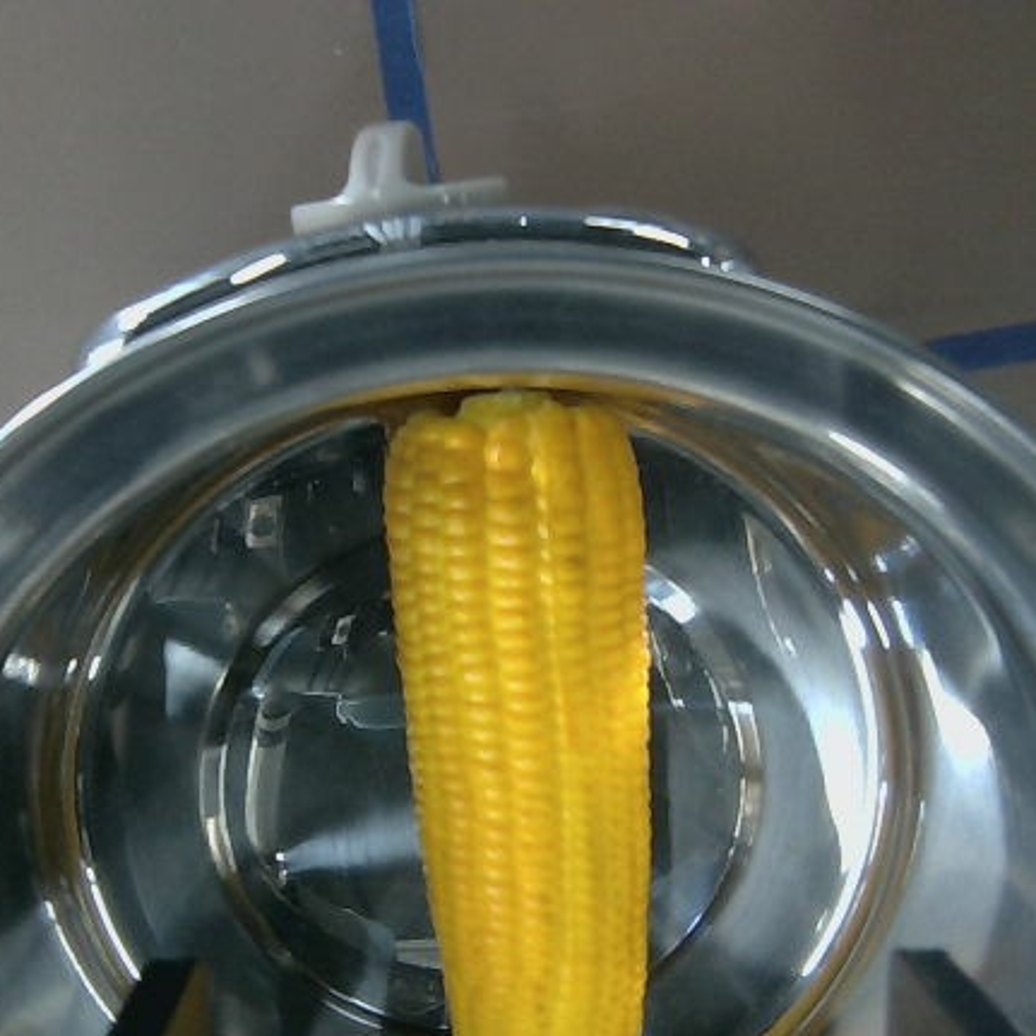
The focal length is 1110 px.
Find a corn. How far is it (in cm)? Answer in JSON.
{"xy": [510, 493], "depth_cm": 19.8}
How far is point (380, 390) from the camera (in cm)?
16.6
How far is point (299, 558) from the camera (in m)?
0.246
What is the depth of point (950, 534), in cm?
17.3
